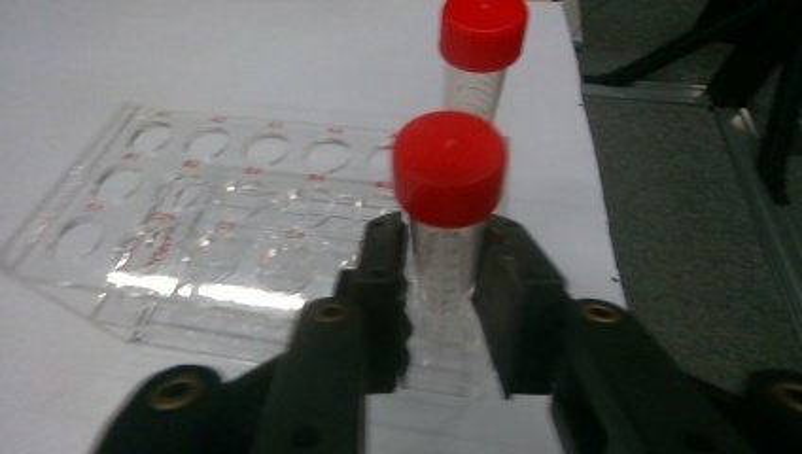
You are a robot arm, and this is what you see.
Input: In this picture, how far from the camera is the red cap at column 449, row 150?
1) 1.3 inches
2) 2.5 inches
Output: 2) 2.5 inches
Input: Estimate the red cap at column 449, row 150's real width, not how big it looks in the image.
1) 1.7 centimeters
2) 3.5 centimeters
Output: 1) 1.7 centimeters
